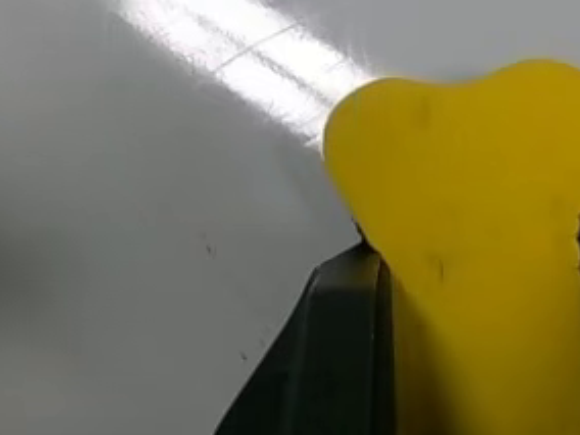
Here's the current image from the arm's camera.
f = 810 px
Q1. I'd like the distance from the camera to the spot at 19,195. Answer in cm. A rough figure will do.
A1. 13 centimetres.

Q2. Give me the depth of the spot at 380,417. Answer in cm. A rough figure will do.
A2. 7 centimetres.

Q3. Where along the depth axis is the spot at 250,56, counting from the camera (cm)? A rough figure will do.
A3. 12 centimetres.

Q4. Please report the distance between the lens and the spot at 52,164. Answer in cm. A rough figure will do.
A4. 13 centimetres.

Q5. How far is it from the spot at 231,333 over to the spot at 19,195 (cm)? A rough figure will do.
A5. 4 centimetres.

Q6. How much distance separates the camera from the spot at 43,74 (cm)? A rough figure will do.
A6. 13 centimetres.

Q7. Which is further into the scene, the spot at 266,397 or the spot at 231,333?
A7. The spot at 231,333.

